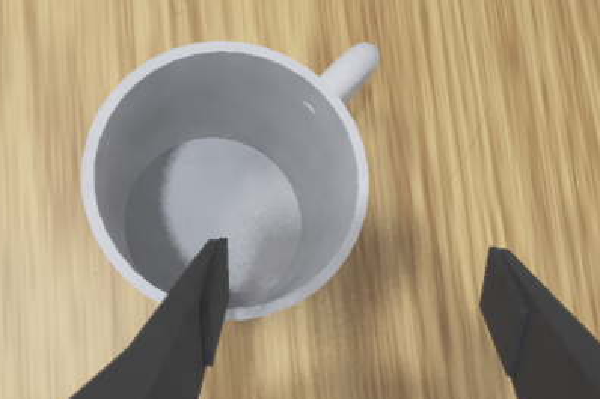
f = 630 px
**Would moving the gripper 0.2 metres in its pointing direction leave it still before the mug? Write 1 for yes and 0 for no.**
0

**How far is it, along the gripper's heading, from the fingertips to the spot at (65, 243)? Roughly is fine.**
roughly 0.08 metres

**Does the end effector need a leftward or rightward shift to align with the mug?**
left

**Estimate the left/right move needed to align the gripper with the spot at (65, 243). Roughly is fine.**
left by 0.11 metres

